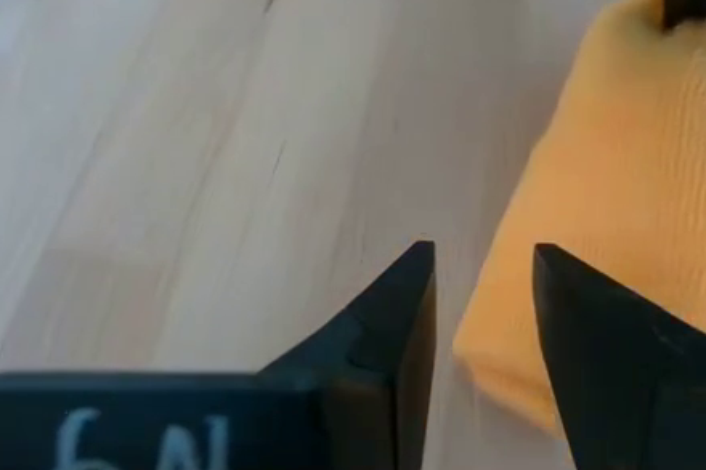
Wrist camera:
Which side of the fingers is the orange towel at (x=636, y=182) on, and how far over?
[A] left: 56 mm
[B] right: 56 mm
B

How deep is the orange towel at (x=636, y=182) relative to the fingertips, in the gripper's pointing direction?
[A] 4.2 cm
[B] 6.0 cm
B

